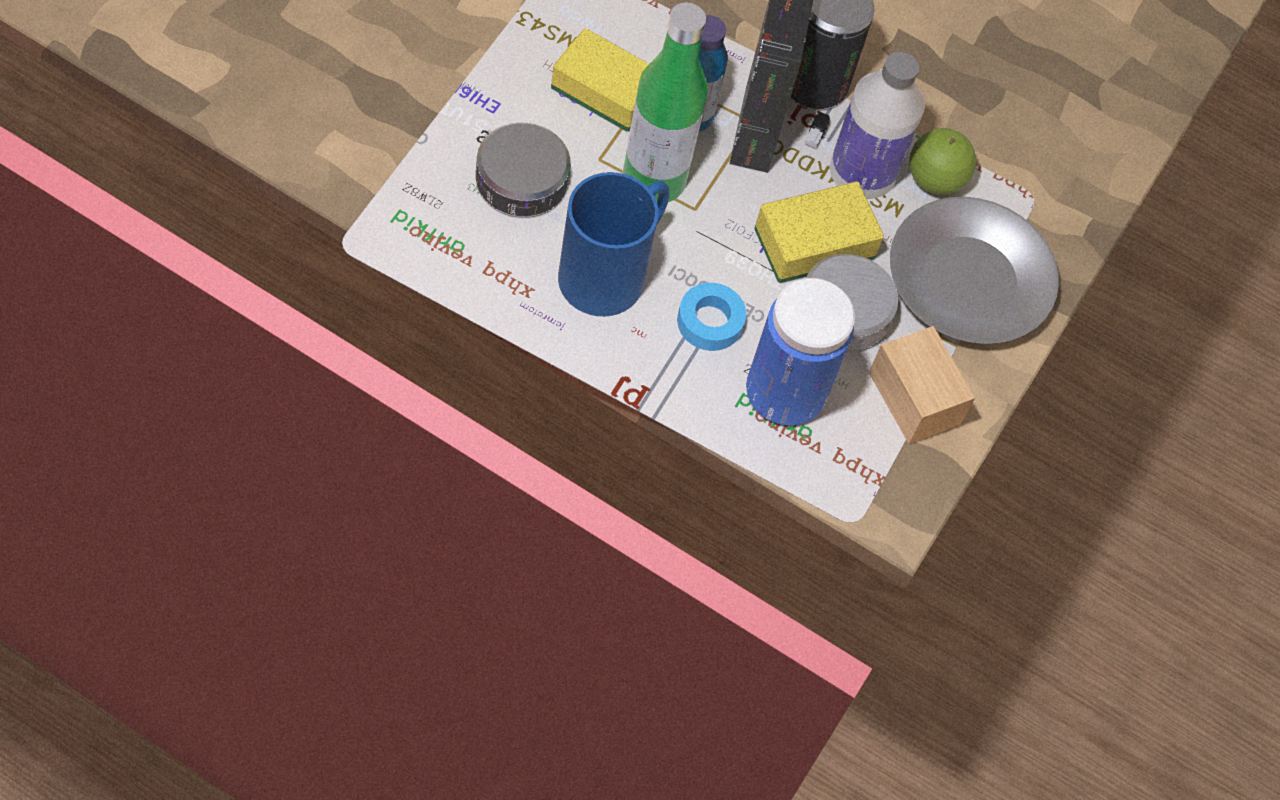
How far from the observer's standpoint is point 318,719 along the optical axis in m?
1.69

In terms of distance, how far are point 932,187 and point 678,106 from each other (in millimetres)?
280

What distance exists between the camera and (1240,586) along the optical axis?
2.39m

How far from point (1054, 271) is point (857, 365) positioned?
8.28 inches

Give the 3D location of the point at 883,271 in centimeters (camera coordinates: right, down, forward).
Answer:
(21.7, -11.5, 175.4)

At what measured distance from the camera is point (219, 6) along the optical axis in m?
1.85

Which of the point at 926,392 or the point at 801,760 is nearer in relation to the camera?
the point at 801,760

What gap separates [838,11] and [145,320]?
0.80 m

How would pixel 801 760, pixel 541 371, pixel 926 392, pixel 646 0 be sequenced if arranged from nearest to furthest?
pixel 801 760 < pixel 926 392 < pixel 646 0 < pixel 541 371

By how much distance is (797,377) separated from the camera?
5.344 ft

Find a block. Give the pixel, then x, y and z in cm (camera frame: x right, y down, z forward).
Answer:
(921, 384), at (24.1, -1.3, 168.5)

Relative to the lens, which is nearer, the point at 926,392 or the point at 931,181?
the point at 926,392

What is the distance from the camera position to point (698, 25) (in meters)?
1.61

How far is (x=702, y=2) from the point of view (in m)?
1.92

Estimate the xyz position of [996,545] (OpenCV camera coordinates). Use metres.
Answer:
(0.431, 0.176, 2.376)

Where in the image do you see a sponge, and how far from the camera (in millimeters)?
(599,77), 1820 millimeters

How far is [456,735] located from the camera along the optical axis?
1.50 meters

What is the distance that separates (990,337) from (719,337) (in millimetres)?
246

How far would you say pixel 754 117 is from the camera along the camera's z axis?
1.76 m
